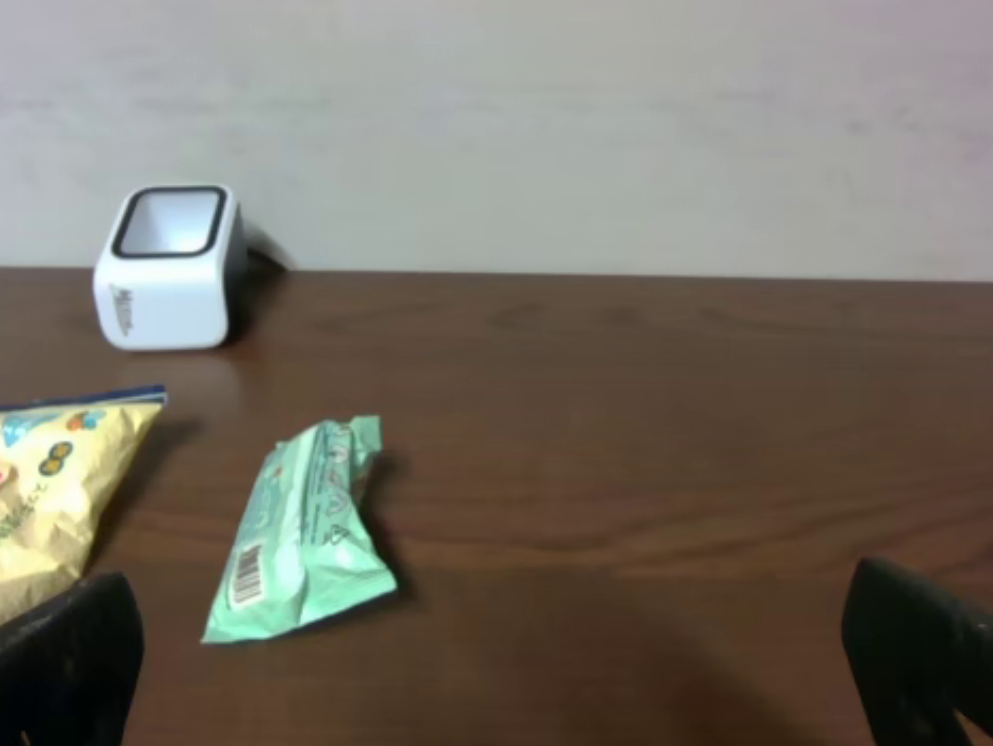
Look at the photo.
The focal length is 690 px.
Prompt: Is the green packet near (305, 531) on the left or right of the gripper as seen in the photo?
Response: Left.

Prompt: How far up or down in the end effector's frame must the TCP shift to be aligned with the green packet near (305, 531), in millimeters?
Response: 105 millimeters down.

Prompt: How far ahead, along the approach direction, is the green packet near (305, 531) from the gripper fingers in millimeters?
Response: 163 millimeters.

